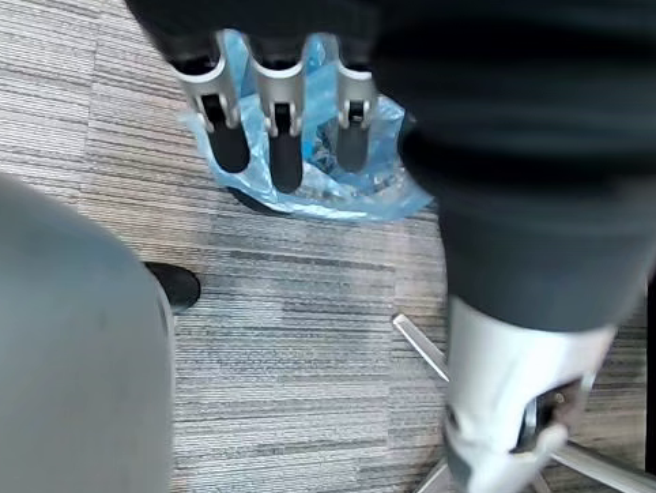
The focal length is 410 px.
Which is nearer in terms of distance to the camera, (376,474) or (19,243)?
(19,243)

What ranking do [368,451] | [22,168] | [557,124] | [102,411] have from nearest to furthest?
1. [557,124]
2. [102,411]
3. [22,168]
4. [368,451]

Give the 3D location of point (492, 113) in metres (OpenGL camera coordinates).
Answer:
(0.019, 0.015, -0.047)

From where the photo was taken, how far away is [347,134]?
0.161 meters

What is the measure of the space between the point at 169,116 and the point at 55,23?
0.170 meters

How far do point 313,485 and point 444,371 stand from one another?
0.261 meters

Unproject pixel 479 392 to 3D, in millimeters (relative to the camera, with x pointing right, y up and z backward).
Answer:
(24, -23, -66)

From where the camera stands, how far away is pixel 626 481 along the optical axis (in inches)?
17.86

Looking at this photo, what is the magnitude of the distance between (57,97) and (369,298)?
19.94 inches

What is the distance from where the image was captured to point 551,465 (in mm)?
755

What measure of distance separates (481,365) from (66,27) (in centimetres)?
65.7

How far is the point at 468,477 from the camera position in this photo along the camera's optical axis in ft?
0.256

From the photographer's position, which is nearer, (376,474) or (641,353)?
(376,474)

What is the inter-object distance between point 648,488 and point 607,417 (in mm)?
385

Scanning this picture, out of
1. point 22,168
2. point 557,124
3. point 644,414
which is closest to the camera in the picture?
point 557,124

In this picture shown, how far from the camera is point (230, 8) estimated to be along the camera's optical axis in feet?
0.209

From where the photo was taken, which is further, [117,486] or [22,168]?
[22,168]

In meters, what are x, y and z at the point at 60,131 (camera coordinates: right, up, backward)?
(-0.335, 0.144, -0.518)

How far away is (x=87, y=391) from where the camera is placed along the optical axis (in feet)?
0.336

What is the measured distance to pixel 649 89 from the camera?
0.043 meters

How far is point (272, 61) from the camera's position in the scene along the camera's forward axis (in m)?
0.114

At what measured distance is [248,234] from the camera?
0.594 m

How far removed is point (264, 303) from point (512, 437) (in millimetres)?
545
